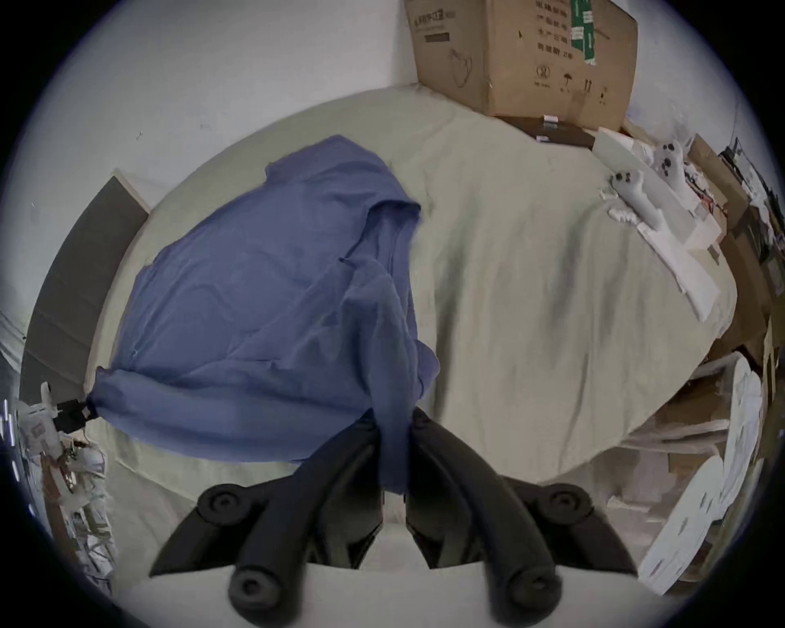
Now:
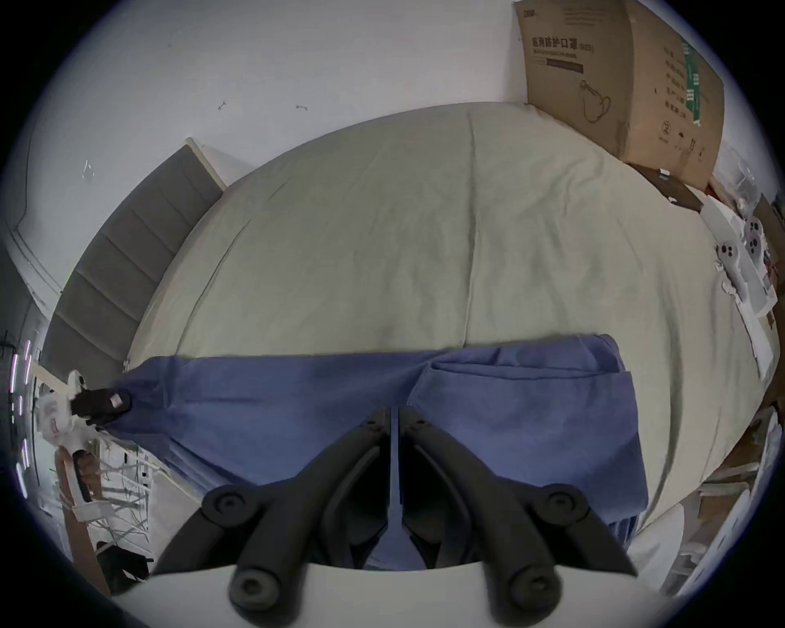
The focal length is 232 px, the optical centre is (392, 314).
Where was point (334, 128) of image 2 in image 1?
[239, 138]
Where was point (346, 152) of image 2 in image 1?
[233, 164]
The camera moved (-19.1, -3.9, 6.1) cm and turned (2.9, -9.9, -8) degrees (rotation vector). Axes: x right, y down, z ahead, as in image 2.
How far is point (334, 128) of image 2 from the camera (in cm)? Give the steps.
Match in image 1: (239, 138)
Lens distortion: too large to triangulate
Depth ≈ 75.6 cm
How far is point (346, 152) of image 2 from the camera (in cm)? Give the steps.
Match in image 1: (233, 164)
Lens distortion: too large to triangulate
Depth ≈ 51.8 cm
